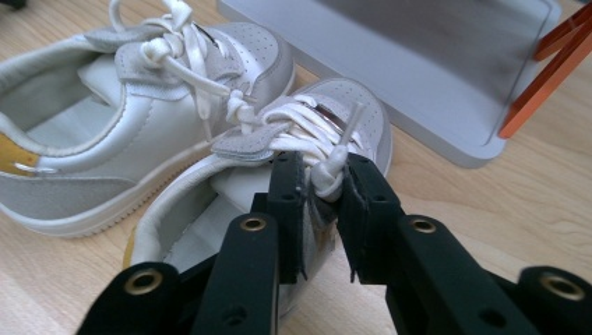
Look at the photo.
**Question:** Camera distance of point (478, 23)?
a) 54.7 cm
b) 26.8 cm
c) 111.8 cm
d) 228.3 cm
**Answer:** b) 26.8 cm

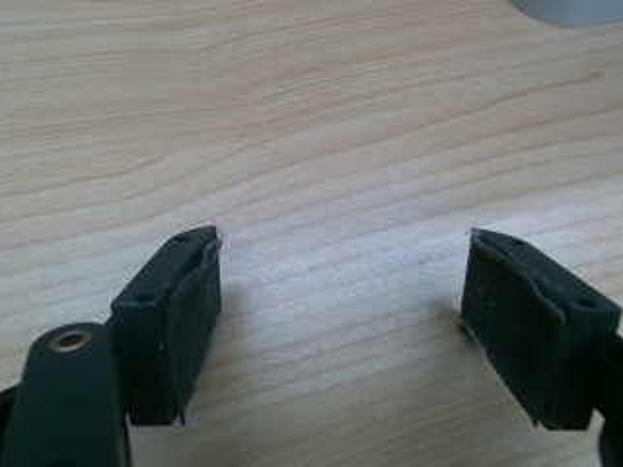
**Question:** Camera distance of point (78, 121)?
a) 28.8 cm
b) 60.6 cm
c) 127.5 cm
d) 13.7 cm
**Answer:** d) 13.7 cm

